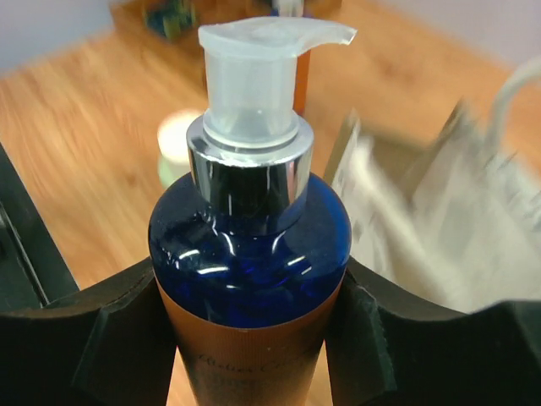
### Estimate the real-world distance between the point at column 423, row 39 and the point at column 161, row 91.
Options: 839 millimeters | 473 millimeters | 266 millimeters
473 millimeters

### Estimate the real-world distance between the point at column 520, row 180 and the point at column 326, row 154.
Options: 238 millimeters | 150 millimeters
238 millimeters

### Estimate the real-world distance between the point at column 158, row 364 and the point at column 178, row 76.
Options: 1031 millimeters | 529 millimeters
529 millimeters

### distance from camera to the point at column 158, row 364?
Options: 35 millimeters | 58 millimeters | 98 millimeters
98 millimeters

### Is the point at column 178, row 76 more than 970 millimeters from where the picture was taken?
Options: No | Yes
No

